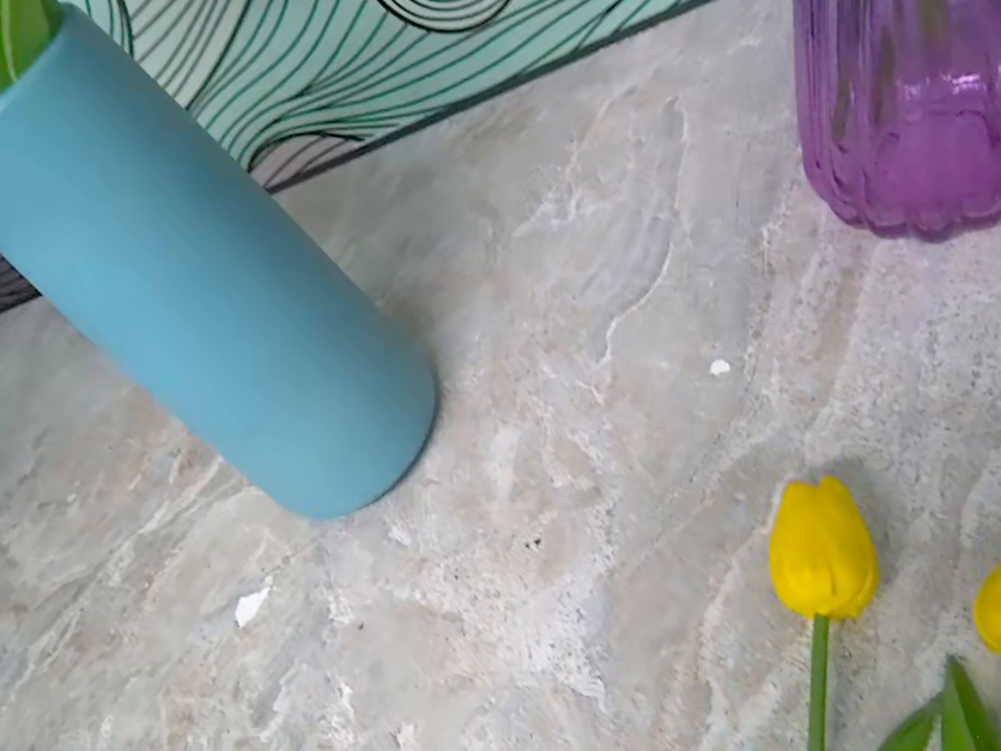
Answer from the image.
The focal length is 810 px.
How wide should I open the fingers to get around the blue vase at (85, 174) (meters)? Around 0.086 meters.
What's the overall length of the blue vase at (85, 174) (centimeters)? Around 21.4 centimeters.
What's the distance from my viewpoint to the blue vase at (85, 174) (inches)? Around 10.4 inches.
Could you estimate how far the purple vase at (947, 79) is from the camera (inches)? Around 11.3 inches.
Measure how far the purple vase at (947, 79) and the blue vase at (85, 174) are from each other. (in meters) Around 0.299 meters.
